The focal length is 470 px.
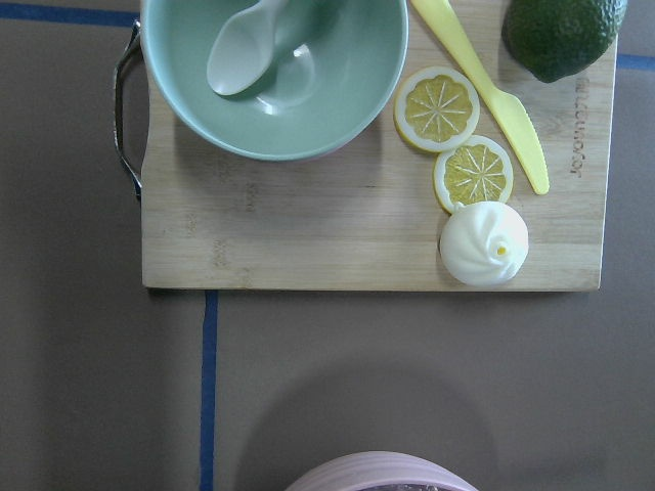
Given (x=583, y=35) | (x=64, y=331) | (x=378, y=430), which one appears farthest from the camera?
(x=378, y=430)

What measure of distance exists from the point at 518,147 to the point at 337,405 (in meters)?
0.228

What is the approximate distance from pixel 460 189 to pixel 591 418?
0.211 metres

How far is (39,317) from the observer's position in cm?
32.1

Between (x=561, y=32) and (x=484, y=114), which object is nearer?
(x=561, y=32)

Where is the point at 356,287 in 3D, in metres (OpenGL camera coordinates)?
(0.020, -0.031, -0.335)

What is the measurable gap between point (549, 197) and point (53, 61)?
35.4 cm

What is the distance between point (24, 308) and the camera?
12.60 inches

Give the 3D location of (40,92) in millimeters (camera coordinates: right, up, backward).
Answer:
(-190, 100, -310)

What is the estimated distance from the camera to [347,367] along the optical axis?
1.134 ft

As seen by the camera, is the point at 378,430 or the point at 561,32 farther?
the point at 378,430

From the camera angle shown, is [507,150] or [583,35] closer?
[583,35]

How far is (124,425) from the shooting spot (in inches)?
13.12

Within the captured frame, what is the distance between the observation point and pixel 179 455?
339mm

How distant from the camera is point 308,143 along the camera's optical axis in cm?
26.6

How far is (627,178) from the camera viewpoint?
357mm

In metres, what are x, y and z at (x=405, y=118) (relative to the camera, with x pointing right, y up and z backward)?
(0.053, 0.087, -0.326)

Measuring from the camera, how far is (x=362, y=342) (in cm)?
34.5

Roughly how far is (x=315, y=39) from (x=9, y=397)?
0.316 meters

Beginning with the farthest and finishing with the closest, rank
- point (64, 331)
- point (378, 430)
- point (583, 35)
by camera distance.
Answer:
1. point (378, 430)
2. point (64, 331)
3. point (583, 35)

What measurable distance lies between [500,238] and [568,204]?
0.081 meters

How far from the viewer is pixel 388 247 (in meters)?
0.334

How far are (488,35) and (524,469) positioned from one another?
325 millimetres
